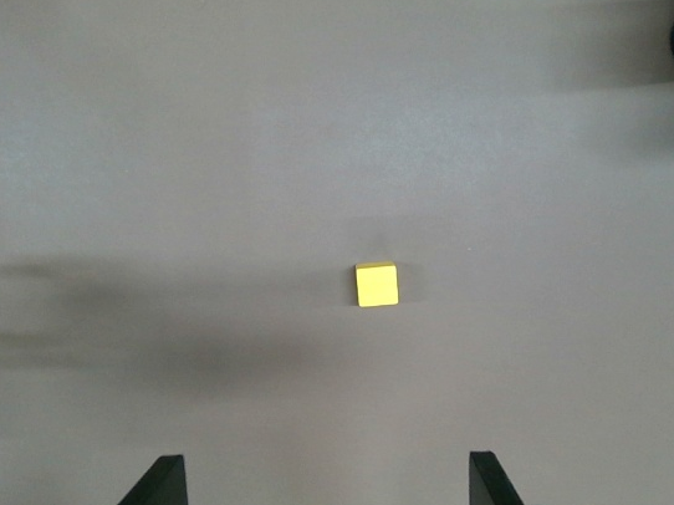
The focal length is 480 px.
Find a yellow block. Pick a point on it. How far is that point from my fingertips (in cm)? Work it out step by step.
Where the fingertips would meet: at (328, 462), depth ~ 16.4 cm
Yellow block: at (377, 279), depth ~ 60.0 cm
Forward = object depth - fingertip depth = 60.0 - 16.4 = 43.6 cm
Right of the fingertips ~ 3.2 cm
Down from the fingertips ~ -6.9 cm
Straight-line distance = sqrt(forward**2 + right**2 + down**2) = sqrt(43.6**2 + 3.2**2 + (-6.9)**2) = 44.3 cm
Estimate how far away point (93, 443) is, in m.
0.689
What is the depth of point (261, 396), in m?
0.678
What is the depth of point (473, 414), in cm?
68.7
